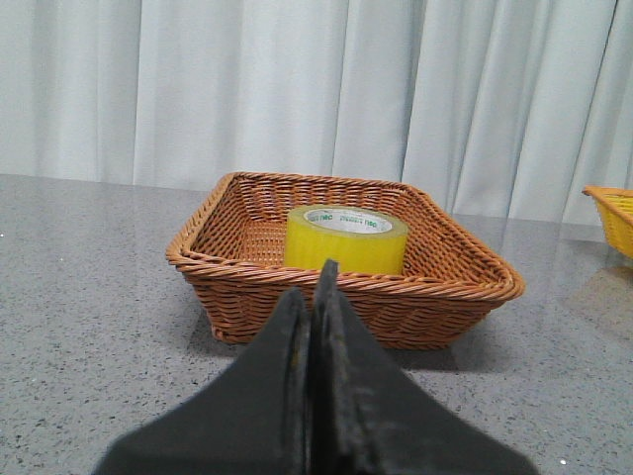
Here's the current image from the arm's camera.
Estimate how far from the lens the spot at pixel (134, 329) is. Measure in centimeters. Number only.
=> 35.0
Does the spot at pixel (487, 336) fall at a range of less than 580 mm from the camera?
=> Yes
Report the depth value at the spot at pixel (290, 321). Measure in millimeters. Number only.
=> 100
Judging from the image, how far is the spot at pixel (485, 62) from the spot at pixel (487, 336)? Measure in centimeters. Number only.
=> 50.8
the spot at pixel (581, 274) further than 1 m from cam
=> No
